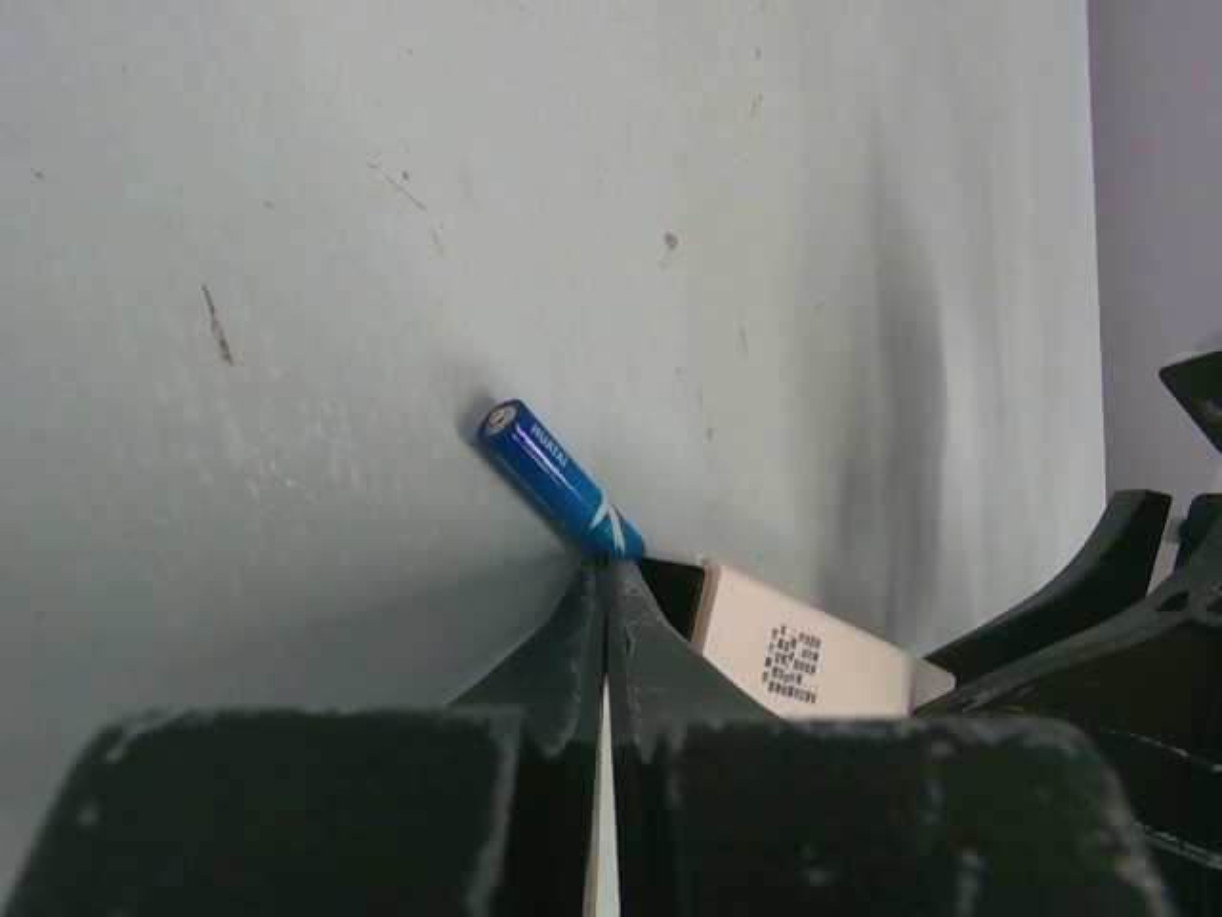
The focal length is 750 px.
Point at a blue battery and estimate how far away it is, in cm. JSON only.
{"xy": [510, 438], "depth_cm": 13.3}
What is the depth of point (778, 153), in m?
0.215
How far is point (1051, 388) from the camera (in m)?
0.454
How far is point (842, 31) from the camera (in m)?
0.245
